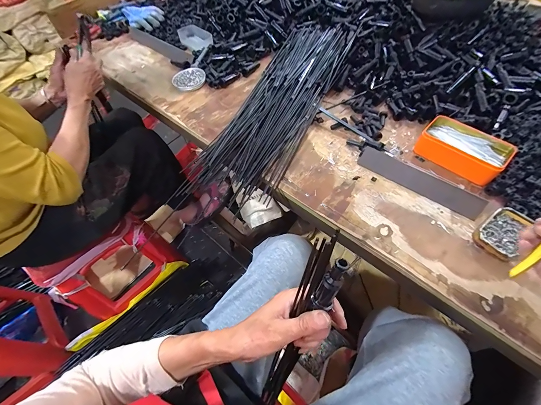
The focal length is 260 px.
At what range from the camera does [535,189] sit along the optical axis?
1.519ft

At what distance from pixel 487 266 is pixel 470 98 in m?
0.339

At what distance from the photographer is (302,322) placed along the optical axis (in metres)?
0.273

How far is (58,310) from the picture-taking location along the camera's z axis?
1.061 meters

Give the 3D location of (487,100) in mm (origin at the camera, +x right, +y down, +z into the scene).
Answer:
(421, -198, 535)

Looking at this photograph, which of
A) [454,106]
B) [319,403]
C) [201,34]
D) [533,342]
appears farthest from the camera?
[201,34]

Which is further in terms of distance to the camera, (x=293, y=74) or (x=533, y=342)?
(x=293, y=74)

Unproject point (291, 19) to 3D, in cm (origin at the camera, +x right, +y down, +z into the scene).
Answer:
(6.1, -54.1, 79.2)

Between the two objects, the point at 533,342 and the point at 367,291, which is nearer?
the point at 533,342

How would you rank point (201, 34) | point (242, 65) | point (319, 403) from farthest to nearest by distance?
point (201, 34), point (242, 65), point (319, 403)

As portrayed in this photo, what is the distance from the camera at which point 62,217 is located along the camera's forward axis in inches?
24.60

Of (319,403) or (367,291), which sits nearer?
(319,403)

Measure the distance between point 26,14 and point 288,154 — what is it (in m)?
1.981

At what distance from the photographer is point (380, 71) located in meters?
0.654

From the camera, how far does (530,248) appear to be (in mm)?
331

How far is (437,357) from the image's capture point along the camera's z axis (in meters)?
0.385

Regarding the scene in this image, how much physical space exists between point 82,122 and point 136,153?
158mm

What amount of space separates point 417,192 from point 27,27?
88.36 inches

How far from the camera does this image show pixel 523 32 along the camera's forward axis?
0.593 metres

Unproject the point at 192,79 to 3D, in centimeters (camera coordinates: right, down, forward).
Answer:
(-21.0, -33.1, 70.9)

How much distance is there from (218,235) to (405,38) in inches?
39.96

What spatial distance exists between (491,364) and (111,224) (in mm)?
1322

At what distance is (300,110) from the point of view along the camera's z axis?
587mm
